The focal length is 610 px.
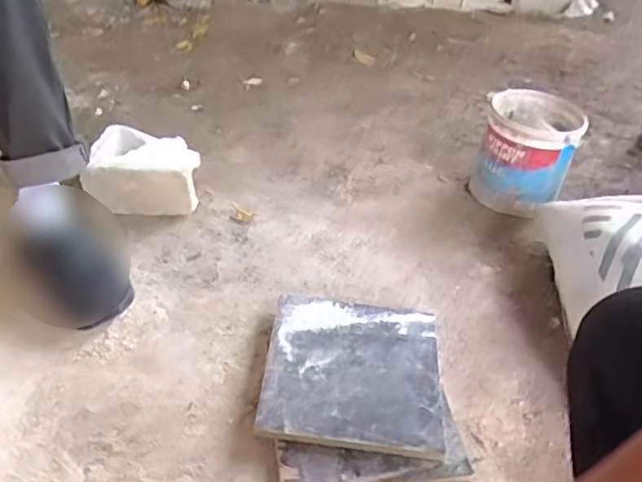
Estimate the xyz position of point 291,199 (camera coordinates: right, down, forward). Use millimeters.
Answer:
(-55, -78, 1136)

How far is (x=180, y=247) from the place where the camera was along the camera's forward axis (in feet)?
3.43

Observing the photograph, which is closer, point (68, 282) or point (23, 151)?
point (23, 151)

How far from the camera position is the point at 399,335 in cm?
91.8

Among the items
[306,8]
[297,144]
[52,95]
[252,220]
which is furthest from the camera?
[306,8]

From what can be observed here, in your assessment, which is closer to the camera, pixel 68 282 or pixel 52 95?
pixel 52 95

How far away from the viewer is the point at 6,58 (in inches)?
29.29

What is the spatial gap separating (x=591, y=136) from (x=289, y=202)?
0.80m

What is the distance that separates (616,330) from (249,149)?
2.932 feet

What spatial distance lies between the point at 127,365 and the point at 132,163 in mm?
385

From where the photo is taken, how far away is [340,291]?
3.300 ft

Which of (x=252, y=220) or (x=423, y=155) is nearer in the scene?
(x=252, y=220)

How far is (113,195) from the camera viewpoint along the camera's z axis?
103.8 cm

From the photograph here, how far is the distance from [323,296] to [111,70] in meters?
0.93

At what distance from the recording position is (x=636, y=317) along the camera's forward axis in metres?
0.48

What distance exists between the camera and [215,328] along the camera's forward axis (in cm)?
93.0

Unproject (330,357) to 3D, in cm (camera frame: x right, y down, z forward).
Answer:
(1.3, 16.7, 87.0)

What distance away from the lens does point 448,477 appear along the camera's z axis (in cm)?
77.8

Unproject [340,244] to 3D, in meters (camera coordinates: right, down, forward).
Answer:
(0.034, 0.007, 1.092)

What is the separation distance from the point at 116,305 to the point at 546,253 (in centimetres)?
73.6

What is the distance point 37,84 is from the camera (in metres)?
0.77

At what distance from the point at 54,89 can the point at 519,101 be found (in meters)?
0.85

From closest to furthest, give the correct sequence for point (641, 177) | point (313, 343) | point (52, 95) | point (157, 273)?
point (52, 95) → point (313, 343) → point (157, 273) → point (641, 177)
